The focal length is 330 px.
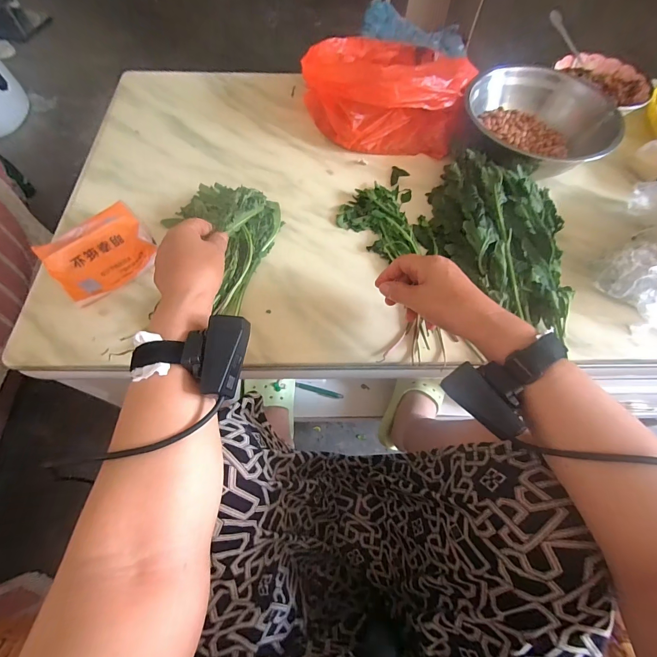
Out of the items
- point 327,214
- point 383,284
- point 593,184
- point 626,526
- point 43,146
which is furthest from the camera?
point 43,146

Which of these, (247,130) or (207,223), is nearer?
(207,223)

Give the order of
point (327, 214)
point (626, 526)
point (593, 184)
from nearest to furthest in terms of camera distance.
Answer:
point (626, 526) → point (327, 214) → point (593, 184)

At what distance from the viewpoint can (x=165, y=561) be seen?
223 mm

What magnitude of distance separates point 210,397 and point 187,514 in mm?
89

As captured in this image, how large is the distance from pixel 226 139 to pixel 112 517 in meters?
0.605

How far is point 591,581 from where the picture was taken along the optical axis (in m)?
0.255

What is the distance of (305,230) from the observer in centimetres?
51.7

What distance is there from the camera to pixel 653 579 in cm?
22.4

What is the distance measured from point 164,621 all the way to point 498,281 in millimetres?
465

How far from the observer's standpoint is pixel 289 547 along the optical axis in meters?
0.377

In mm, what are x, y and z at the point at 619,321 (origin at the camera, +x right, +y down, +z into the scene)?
(398, -9, 456)

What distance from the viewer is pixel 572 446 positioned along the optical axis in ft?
0.831

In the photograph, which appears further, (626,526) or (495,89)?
(495,89)

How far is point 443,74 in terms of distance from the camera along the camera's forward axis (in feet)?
1.745

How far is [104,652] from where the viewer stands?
0.172 m

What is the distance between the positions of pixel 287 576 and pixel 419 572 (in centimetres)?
15.3

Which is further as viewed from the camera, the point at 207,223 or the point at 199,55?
the point at 199,55

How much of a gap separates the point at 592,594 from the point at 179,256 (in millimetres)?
452

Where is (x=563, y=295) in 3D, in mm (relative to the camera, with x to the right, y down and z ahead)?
(302, -42, 430)

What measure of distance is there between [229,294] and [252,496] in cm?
25.1

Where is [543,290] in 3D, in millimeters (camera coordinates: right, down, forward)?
(279, -50, 434)

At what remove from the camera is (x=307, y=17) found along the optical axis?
5.692 feet
